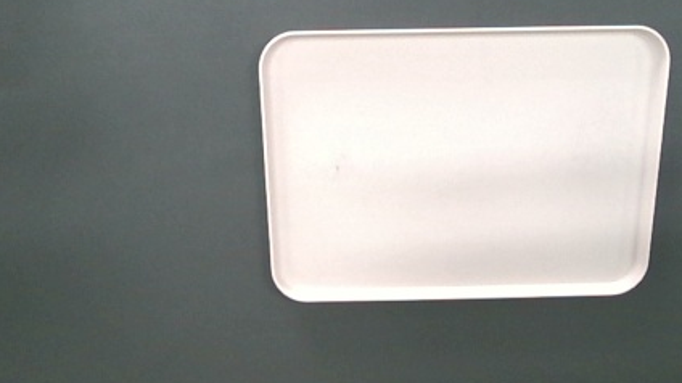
Physically, the tray is about 36.9 centimetres in length.
The real width of the tray is roughly 25.5 centimetres.
The image puts the tray at a depth of 58.4 centimetres.
